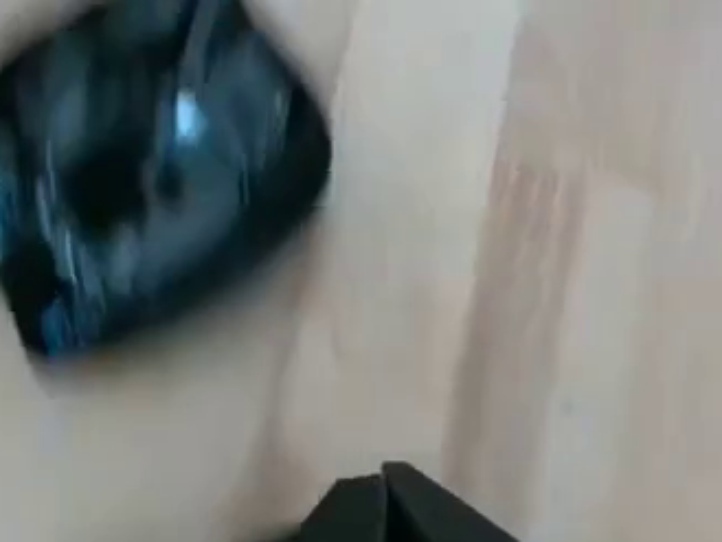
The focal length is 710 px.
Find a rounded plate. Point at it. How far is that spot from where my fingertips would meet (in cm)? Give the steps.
Where the fingertips would meet: pixel (372, 486), depth ~ 11.0 cm
Rounded plate: pixel (137, 159), depth ~ 14.9 cm
Ahead = object depth - fingertip depth = 14.9 - 11.0 = 3.9 cm
Right of the fingertips ~ -4.6 cm
Down from the fingertips ~ -6.2 cm
Straight-line distance = sqrt(ahead**2 + right**2 + down**2) = sqrt(3.9**2 + (-4.6)**2 + (-6.2)**2) = 8.6 cm
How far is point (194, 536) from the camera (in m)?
0.170
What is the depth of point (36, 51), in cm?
15.4
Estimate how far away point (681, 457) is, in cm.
18.1
